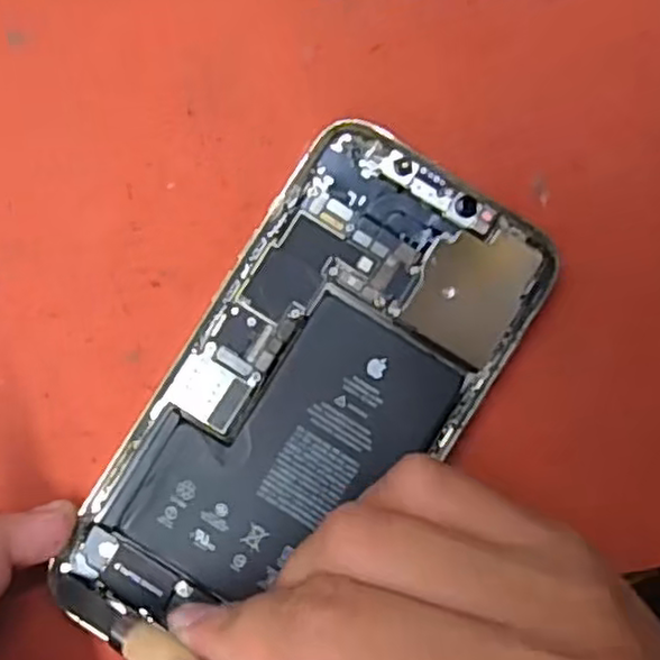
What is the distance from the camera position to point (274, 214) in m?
0.220

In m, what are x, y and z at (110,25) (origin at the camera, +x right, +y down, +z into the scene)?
(-0.066, -0.090, 0.224)

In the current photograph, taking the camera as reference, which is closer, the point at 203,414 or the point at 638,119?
the point at 203,414

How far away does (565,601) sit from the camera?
6.39 inches

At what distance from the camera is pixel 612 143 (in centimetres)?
24.7

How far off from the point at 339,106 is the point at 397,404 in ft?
0.291

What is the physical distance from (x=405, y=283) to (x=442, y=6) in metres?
0.083

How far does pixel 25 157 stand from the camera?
0.706 feet

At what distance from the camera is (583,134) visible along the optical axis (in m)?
0.245

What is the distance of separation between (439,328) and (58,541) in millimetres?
127

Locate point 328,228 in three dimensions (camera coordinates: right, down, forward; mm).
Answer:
(-2, -28, 222)

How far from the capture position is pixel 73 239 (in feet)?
0.709

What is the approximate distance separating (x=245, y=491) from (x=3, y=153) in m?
0.120

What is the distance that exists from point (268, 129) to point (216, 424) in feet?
0.287

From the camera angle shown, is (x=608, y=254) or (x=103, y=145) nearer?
(x=103, y=145)

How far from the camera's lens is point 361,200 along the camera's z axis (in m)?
0.229

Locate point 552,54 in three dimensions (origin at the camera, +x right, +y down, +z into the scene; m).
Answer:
(0.062, -0.080, 0.244)

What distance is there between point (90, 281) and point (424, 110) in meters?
0.110

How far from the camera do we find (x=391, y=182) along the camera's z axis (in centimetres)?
22.8

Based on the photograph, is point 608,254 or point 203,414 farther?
point 608,254

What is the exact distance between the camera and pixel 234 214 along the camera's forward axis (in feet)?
0.734
